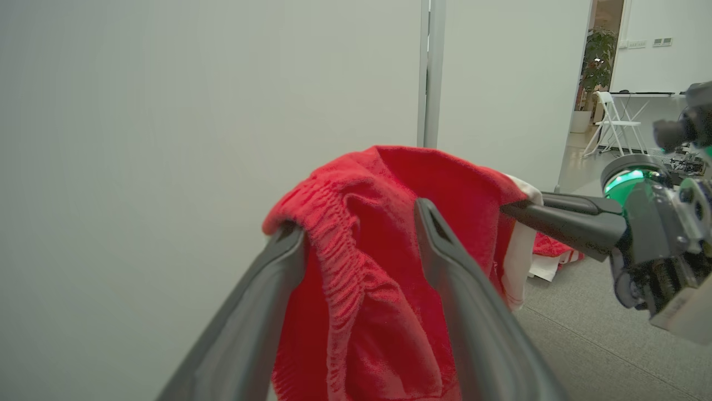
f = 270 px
| measured distance point x=423, y=192 to the folding chair located at x=612, y=120 (mm) | 3981 |
| point x=153, y=327 depth from viewpoint (mm) | 489 |
| estimated depth of point x=290, y=114 (mm) | 541 |
